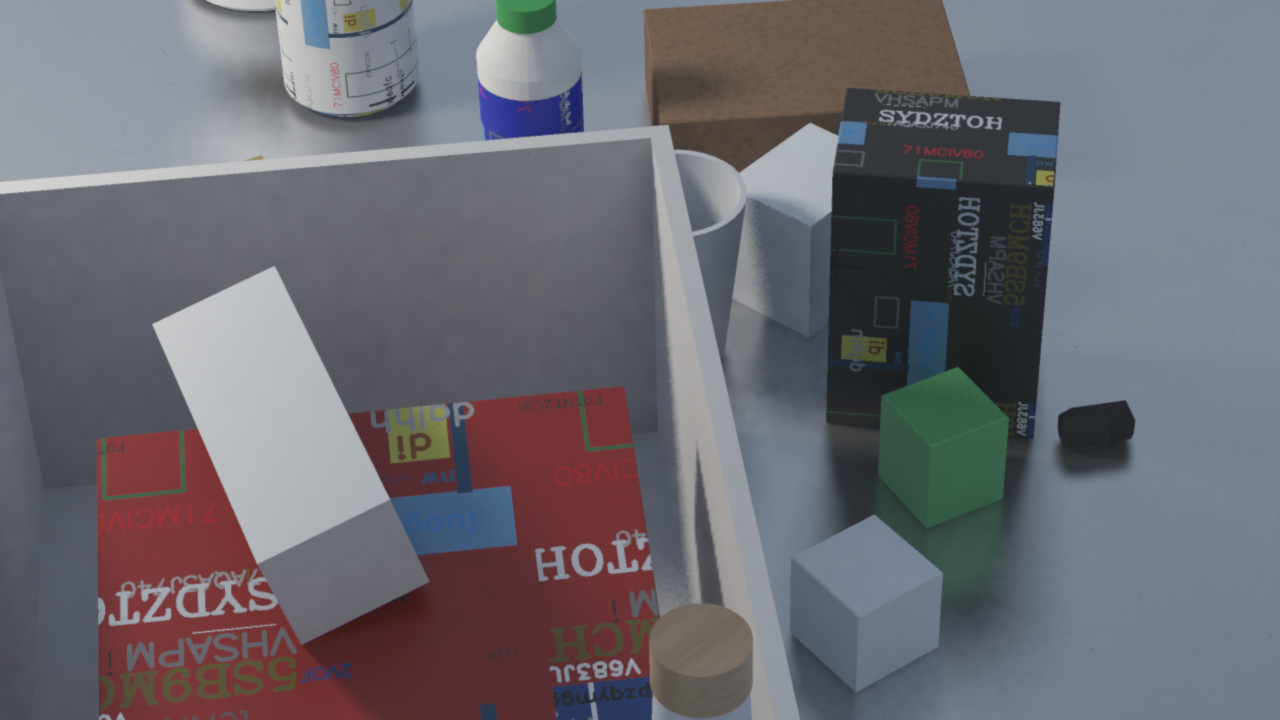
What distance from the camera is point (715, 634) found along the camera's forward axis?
0.860m

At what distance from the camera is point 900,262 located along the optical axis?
4.346ft

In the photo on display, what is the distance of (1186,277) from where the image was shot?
57.91 inches

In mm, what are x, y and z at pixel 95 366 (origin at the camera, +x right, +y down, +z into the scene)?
(-242, 3, 1321)

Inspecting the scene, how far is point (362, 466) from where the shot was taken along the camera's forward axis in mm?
1106

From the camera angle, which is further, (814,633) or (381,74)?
(381,74)

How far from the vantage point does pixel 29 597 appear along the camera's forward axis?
4.192 feet

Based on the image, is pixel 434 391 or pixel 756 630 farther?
pixel 434 391

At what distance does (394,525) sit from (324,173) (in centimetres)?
22.4

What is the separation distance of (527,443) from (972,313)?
25.4 cm

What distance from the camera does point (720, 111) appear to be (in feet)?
4.932

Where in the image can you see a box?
[939, 248]

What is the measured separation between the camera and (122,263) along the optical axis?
128.7 cm

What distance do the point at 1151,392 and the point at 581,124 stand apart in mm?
324

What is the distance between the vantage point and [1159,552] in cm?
131.9

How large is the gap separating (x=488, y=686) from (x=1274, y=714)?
0.348 metres

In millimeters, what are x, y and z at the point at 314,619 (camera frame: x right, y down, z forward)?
(-122, 97, 1116)

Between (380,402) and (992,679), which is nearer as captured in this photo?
(992,679)
